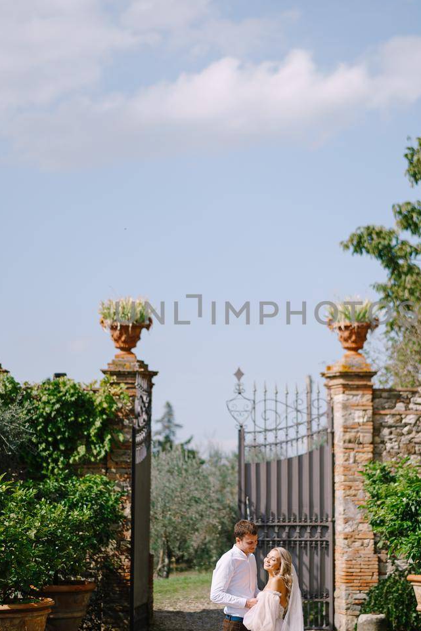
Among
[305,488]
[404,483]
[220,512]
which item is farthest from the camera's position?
[220,512]

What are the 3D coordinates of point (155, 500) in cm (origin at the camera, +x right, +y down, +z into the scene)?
(-114, 386, 1984)

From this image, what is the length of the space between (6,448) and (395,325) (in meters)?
9.27

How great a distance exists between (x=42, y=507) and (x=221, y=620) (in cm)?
444

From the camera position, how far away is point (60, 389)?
11310 millimetres

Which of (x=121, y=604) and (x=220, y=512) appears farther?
(x=220, y=512)

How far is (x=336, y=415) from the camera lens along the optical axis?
38.6 ft

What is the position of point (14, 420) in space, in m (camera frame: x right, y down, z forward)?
(-2.26, 1.22, 11.14)

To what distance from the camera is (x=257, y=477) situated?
12139 millimetres

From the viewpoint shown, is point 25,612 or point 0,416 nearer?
point 25,612

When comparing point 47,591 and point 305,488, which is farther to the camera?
point 305,488

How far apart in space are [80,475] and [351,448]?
3.29 metres

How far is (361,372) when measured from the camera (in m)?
11.6

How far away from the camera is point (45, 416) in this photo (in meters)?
11.3

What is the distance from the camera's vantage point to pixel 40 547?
8.68 m

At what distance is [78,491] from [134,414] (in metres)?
1.51

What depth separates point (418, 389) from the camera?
11730 mm

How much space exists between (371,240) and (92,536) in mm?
11501

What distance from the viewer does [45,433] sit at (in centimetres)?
1132

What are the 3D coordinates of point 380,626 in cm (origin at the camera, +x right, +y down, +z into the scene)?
(199, 364, 1100)

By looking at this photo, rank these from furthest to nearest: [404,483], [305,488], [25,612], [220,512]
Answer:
1. [220,512]
2. [305,488]
3. [404,483]
4. [25,612]

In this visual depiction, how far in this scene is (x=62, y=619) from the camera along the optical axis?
397 inches

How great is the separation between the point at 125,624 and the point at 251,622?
5.23 m
